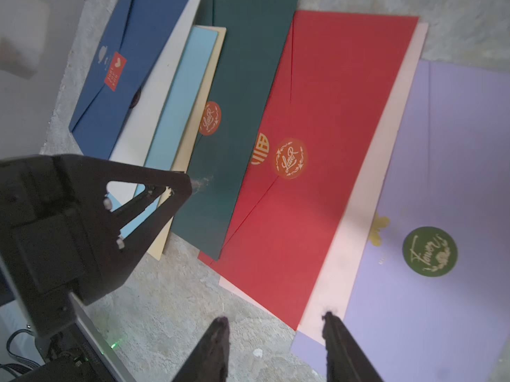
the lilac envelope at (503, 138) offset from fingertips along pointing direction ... 8.0 cm
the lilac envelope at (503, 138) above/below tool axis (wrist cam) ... 5.2 cm up
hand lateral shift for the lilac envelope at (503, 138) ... 13.8 cm right
